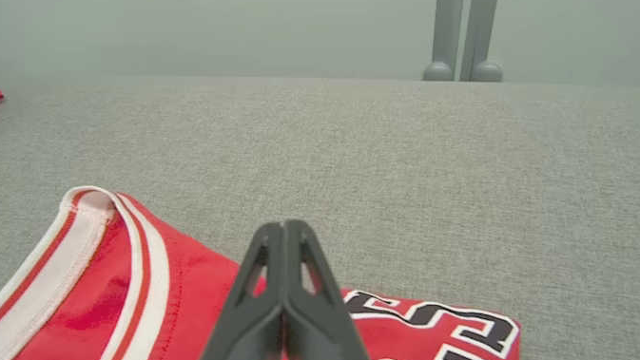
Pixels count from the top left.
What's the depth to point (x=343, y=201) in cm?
28.5
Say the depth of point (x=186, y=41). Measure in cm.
78.2
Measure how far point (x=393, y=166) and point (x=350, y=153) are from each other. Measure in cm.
3.2
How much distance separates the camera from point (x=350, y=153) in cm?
32.5
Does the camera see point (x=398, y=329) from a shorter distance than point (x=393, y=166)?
yes
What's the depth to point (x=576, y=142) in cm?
32.6
